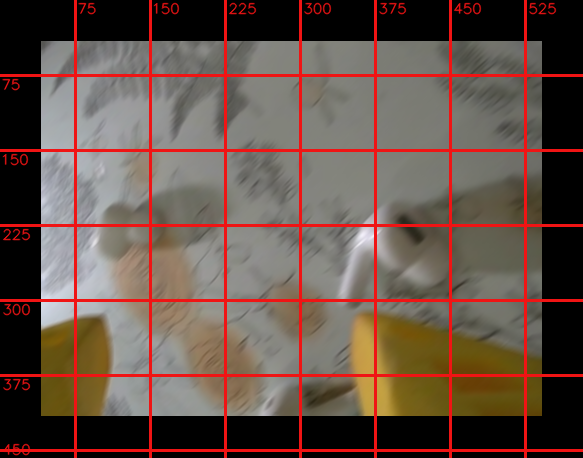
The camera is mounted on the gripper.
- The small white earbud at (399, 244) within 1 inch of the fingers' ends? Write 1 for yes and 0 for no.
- 0
